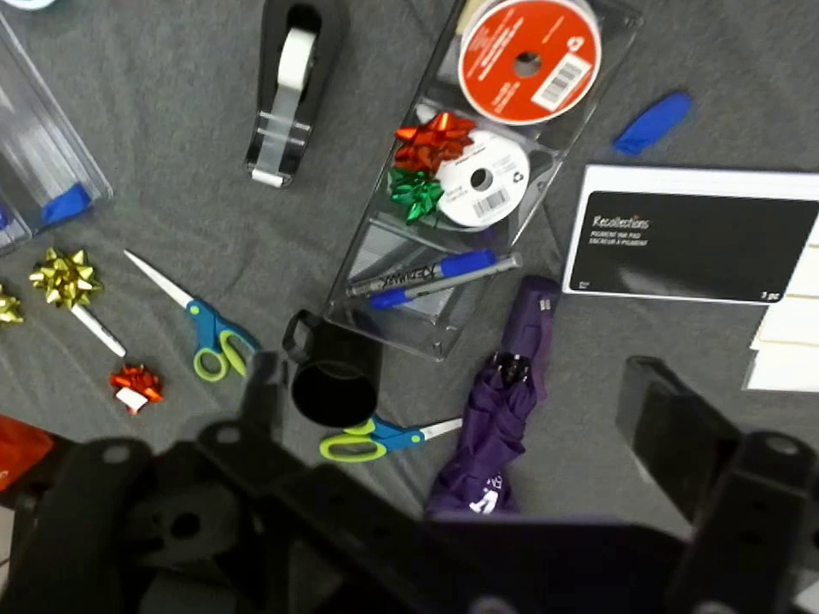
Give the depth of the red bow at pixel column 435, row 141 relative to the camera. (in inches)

19.7 inches

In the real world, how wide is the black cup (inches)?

3.7 inches

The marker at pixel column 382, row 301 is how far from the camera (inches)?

24.3 inches

